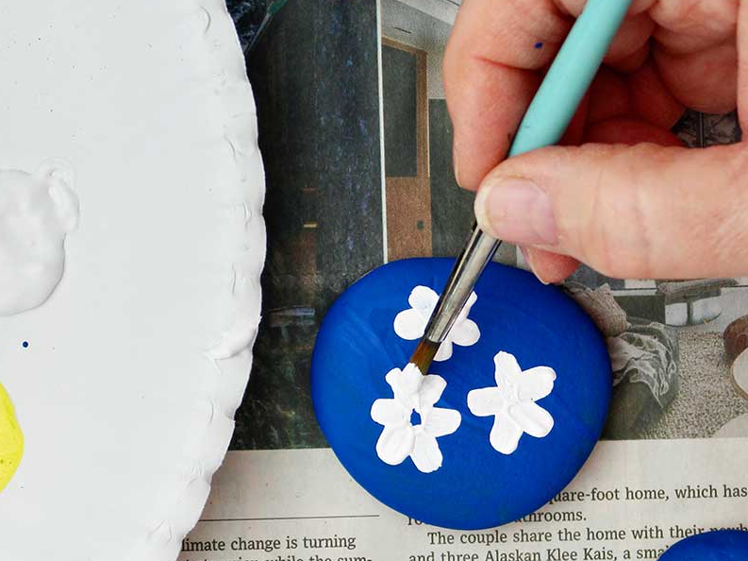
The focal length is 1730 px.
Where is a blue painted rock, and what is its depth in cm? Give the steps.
Location: (465, 400)
Endpoints: (312, 369), (605, 417)
Apparent span = sqrt((605 - 312)^2 + (417 - 369)^2) = 297 px
Actual span ≈ 6.1 cm
Distance from the camera = focal length * actual span / apparent span = 1730 * 6.1 / 297 = 35.5 cm
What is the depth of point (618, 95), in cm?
35.8
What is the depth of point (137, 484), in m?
0.350
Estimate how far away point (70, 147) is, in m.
0.351
